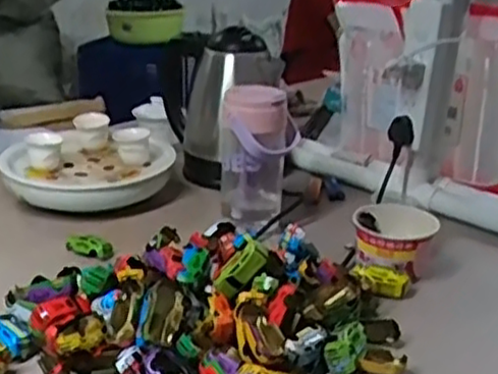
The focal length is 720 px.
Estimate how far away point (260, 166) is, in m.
0.882
